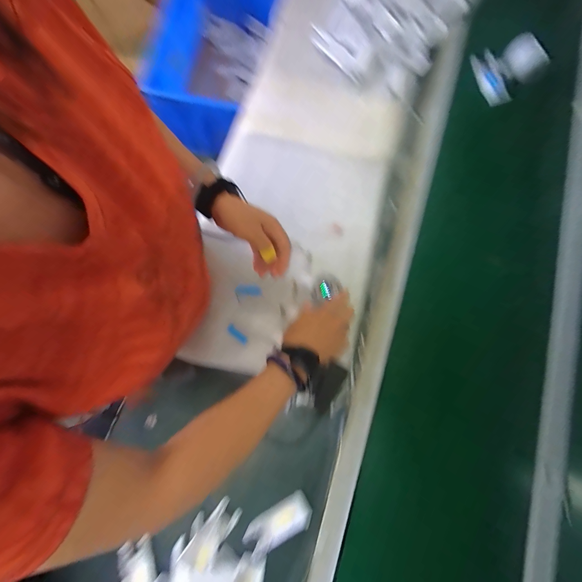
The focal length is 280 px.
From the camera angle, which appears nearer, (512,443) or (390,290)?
(390,290)

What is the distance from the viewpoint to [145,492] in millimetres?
249

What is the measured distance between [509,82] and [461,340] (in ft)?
2.106

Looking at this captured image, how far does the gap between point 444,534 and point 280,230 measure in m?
0.837

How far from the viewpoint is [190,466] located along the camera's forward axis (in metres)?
0.280

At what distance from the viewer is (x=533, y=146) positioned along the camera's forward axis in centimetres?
68.7

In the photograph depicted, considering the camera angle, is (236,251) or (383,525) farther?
(383,525)

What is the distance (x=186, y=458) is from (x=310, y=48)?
874 mm

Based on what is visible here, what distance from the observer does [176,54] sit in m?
1.041

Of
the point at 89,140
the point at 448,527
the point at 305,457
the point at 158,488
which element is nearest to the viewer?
the point at 89,140

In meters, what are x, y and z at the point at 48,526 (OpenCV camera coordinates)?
(-0.154, 0.149, 0.178)

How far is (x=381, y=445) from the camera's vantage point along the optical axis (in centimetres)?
81.4

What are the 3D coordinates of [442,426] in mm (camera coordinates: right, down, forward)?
(415, 370, 767)

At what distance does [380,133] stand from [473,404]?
0.721 m

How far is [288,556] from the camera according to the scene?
17.92 inches

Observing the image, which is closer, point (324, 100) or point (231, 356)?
point (231, 356)

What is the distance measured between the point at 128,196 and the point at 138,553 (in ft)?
1.891

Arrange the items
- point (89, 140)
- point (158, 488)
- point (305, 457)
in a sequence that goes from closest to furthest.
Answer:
point (89, 140)
point (158, 488)
point (305, 457)

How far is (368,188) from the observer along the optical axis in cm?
62.2

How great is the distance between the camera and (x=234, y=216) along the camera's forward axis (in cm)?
38.2

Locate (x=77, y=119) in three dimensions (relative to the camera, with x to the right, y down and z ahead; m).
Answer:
(-0.150, -0.120, 0.196)

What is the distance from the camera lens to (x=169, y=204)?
272mm

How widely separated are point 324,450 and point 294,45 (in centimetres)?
92.2
